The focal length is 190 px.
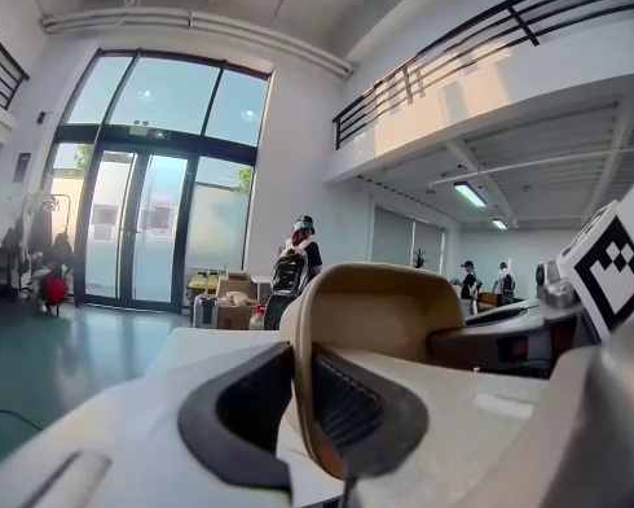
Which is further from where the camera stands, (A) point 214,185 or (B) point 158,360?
(A) point 214,185

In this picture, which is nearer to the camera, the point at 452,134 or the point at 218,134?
the point at 452,134

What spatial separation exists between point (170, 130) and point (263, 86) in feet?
5.976

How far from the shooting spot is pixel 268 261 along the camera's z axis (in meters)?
2.733

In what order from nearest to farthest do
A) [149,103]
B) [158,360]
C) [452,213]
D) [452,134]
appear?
[158,360] → [452,134] → [149,103] → [452,213]

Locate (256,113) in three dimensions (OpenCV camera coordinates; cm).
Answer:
(-96.0, -236.4, 272.5)

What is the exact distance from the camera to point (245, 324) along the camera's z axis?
190.8 cm

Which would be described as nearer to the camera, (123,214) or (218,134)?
(123,214)

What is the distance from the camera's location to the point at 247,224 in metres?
2.685

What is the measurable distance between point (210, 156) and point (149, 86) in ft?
5.574

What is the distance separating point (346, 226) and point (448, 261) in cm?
353.0

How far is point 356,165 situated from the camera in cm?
241.6

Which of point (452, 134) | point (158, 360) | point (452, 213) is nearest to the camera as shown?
point (158, 360)

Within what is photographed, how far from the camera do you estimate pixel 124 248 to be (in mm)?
1937

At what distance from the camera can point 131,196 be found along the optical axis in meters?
1.932

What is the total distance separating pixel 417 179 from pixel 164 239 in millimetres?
4059

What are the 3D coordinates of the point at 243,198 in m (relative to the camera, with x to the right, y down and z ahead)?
(-1.100, -0.838, 2.759)

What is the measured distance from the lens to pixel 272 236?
108.03 inches

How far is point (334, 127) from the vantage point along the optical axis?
124.00 inches

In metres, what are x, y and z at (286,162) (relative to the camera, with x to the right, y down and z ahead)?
(-0.446, -1.401, 2.784)

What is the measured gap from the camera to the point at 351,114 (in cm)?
277.2

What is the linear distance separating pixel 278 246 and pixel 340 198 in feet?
4.482

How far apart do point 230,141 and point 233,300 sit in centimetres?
233.6
